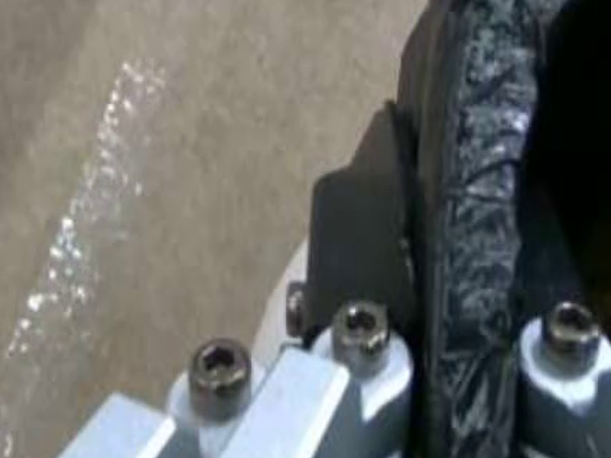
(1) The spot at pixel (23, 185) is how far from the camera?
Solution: 55.2 centimetres
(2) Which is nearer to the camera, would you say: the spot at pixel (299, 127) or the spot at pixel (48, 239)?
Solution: the spot at pixel (48, 239)
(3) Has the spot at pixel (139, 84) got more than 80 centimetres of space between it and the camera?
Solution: no
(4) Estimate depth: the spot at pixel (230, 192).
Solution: 59.7 centimetres
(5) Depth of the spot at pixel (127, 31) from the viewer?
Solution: 63.5 centimetres
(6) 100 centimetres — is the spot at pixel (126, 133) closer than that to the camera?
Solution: yes
